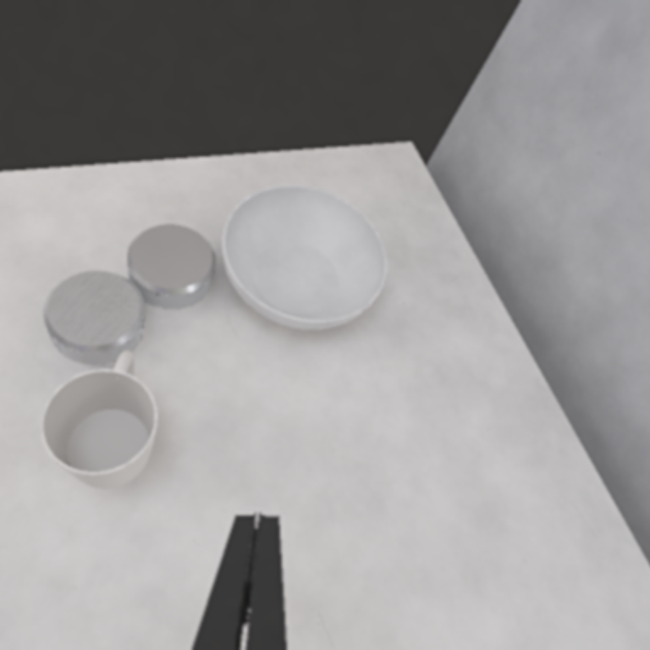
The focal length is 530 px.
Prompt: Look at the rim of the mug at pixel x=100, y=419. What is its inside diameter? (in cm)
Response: Approx. 8 cm.

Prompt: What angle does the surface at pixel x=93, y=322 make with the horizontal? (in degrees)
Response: Approx. 0 deg.

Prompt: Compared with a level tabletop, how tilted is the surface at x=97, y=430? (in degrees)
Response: Approx. 0 deg.

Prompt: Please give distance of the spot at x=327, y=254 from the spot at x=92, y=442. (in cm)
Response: Approx. 31 cm.

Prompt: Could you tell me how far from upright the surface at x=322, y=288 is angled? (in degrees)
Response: Approx. 90 deg.

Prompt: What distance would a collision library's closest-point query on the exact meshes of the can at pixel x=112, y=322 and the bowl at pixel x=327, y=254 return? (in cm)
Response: Approx. 8 cm.

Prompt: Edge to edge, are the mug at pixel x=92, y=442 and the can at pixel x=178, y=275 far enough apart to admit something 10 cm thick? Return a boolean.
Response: False

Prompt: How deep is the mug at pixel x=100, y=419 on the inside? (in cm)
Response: Approx. 7 cm.

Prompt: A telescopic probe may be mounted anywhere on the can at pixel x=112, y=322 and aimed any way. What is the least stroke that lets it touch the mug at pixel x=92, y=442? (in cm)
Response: Approx. 2 cm.

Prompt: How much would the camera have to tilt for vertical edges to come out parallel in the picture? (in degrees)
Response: Approx. 57 deg.

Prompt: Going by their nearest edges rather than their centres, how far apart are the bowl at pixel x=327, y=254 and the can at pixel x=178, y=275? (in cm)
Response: Approx. 1 cm.

